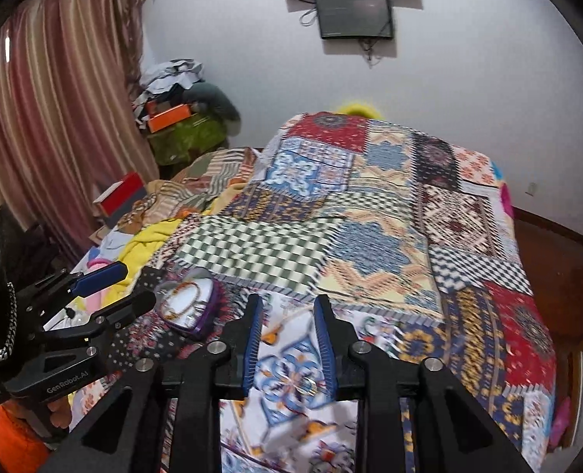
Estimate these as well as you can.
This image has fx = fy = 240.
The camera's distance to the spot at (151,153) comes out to 152.7 centimetres.
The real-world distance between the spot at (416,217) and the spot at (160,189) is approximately 96.4 centimetres.
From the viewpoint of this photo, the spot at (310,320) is 26.0 centimetres away.
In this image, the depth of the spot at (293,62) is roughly 117.5 centimetres.
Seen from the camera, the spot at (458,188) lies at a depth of 51.6 centimetres.
